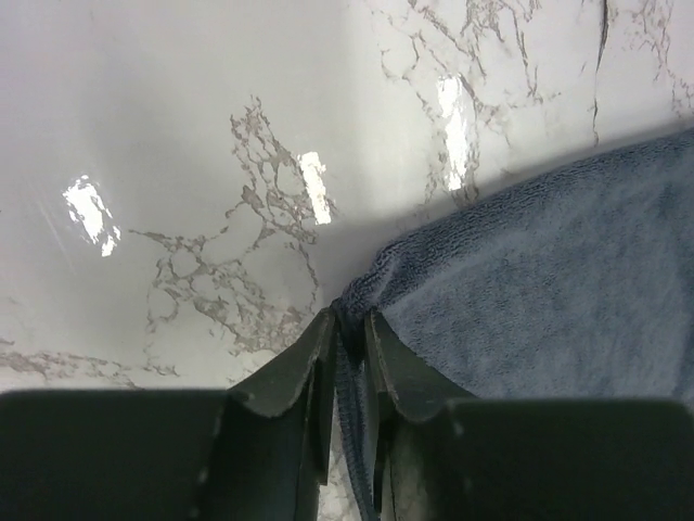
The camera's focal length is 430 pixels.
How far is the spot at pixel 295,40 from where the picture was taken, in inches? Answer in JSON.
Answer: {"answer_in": 5}
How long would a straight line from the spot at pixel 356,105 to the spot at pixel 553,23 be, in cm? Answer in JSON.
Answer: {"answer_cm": 9}
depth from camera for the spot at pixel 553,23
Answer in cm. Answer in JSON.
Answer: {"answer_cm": 17}
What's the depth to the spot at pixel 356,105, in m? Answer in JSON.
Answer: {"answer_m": 0.15}
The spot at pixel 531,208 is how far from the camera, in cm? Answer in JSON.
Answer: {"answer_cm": 18}
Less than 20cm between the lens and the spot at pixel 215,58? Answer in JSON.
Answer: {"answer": true}
